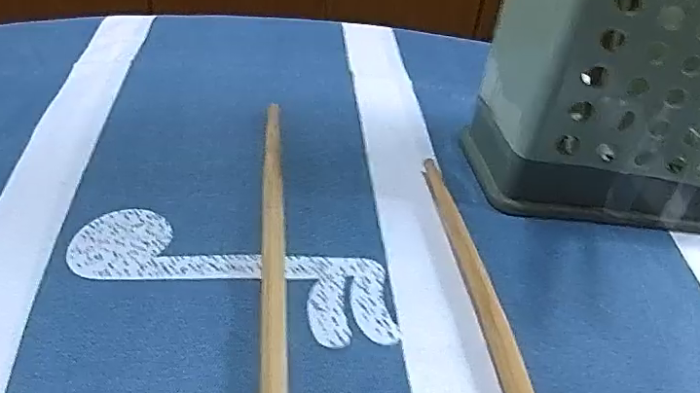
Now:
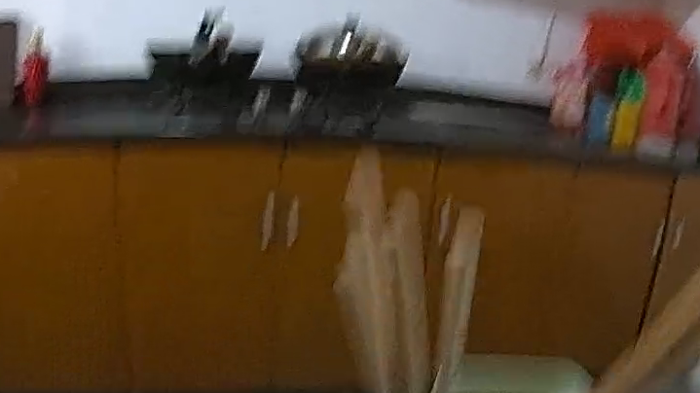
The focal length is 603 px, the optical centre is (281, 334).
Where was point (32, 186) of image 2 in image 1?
out of view
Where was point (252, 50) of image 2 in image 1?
out of view
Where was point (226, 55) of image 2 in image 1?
out of view
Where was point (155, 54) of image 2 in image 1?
out of view
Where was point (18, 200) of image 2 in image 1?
out of view
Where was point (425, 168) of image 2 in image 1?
out of view
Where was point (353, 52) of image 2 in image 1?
out of view
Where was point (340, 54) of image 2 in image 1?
out of view
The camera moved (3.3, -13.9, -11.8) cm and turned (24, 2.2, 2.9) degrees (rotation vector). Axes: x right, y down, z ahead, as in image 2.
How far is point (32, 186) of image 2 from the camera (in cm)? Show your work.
Same point in image 1: out of view, so can't triangulate
Depth by eye: about 127.1 cm
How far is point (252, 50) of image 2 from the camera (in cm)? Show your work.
Same point in image 1: out of view, so can't triangulate
Depth by eye: about 140.5 cm
